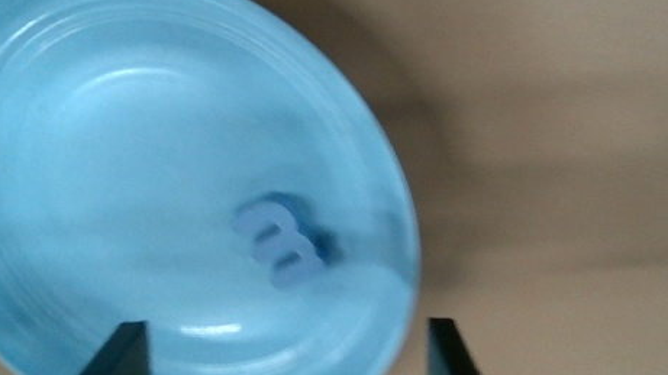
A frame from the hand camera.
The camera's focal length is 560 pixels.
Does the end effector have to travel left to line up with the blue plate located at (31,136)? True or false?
true
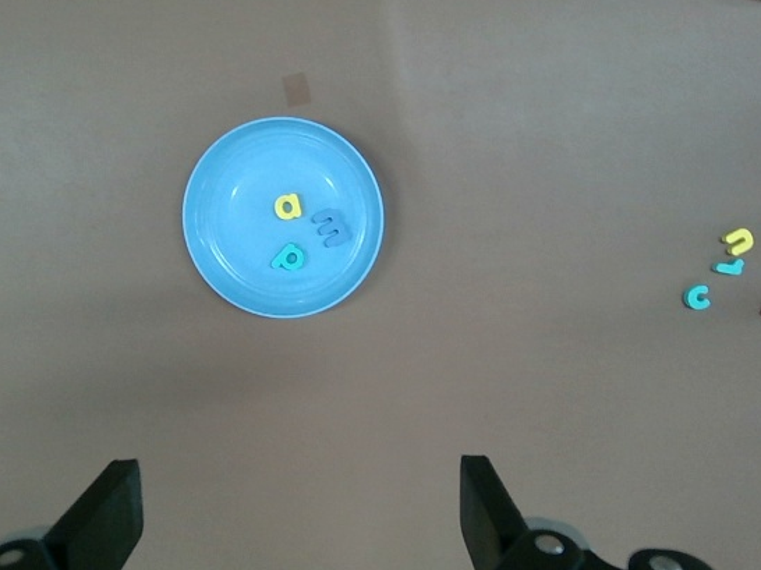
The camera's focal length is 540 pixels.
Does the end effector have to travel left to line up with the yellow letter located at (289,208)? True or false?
true
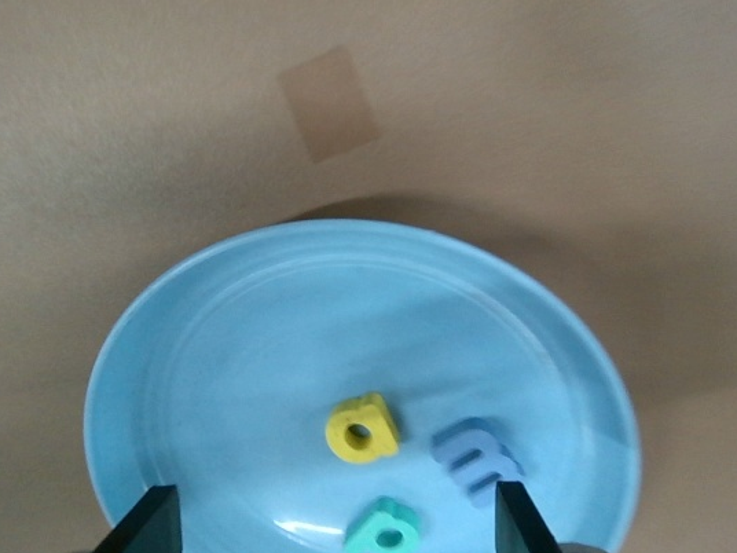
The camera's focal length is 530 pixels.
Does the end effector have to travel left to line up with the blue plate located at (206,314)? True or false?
true
